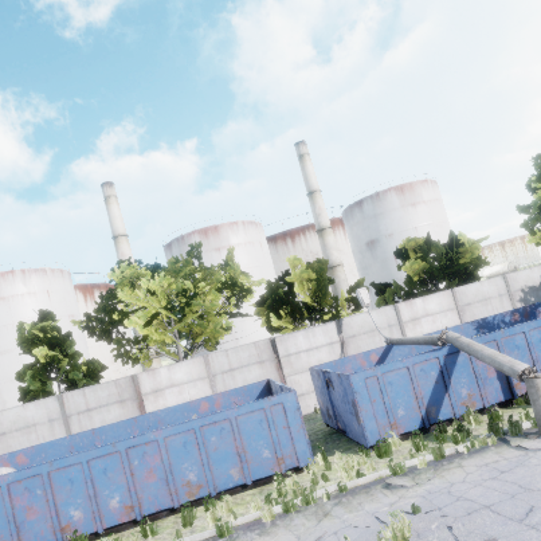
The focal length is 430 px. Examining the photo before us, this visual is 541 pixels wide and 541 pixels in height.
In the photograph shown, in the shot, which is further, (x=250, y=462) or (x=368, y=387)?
(x=368, y=387)

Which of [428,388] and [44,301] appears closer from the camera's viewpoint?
[428,388]

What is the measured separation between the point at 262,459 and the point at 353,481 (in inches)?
106

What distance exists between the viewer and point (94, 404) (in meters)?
17.2

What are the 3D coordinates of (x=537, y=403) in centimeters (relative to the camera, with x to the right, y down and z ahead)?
(630, 318, 1012)

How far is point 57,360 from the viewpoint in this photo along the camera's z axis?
21.1 metres

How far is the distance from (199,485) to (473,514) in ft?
22.1

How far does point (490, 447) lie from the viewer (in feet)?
33.7

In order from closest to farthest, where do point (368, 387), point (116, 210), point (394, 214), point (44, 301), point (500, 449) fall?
point (500, 449) → point (368, 387) → point (44, 301) → point (116, 210) → point (394, 214)

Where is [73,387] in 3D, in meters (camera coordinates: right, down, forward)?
(-10.26, 6.12, 21.59)

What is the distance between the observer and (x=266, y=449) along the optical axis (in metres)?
11.5

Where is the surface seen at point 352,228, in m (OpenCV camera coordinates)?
(10.98, -5.37, 59.08)

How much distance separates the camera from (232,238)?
165 ft

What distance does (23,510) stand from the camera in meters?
10.2

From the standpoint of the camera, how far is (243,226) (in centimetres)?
5144

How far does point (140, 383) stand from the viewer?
58.4 ft

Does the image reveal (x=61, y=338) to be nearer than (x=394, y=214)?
Yes

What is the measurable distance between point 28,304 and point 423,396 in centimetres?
4537

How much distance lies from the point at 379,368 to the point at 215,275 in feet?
39.1

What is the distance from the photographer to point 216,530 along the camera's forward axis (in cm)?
891

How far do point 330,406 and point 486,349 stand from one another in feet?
17.7

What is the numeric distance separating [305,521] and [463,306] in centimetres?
1530

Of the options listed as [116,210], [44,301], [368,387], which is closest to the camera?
[368,387]
